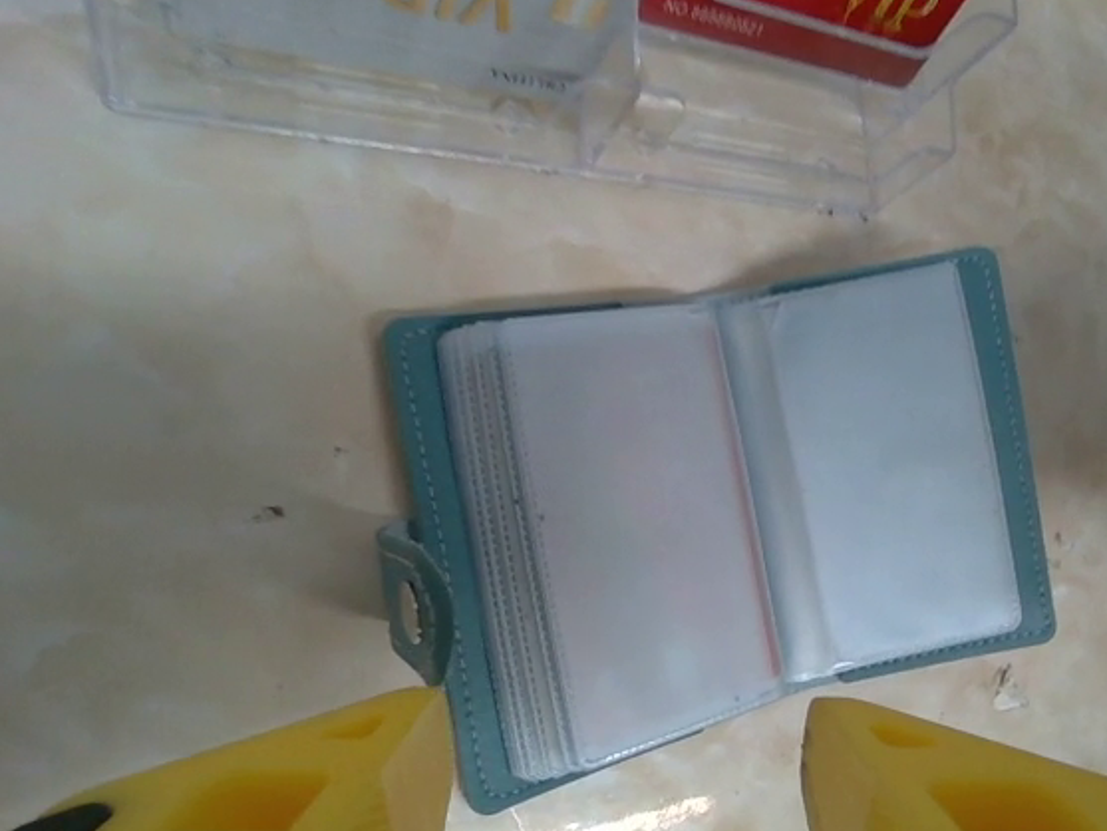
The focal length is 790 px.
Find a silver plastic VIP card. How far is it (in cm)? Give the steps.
Pixel: (501, 26)
Edge pixels: (171, 30), (621, 30)
Size in the image = 621 − 171 = 450 px
Actual size ≈ 8.9 cm
Depth = focal length × actual size ÷ size in the image = 790 × 8.9 ÷ 450 = 15.6 cm
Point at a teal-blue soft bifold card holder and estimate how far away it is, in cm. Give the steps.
Pixel: (700, 509)
Edge pixels: (672, 302), (737, 713)
Size in the image = √((737 − 672)² + (713 − 302)²) = 416 px
Actual size ≈ 9.7 cm
Depth = focal length × actual size ÷ size in the image = 790 × 9.7 ÷ 416 = 18.4 cm
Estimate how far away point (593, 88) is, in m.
0.191
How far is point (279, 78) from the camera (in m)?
0.160
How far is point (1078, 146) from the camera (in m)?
0.293
